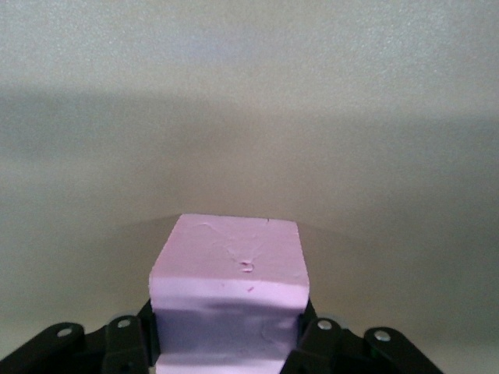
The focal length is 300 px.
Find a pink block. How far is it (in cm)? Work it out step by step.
Location: (229, 278)
Opposite edges: (150, 294), (308, 294)
Size in pixels = 308 − 150 = 158 px
True size ≈ 6.2 cm
Distance = focal length × true size / size in pixels = 300 × 6.2 / 158 = 11.8 cm
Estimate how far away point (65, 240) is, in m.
0.172
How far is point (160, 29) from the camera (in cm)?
13.4
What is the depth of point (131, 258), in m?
0.176
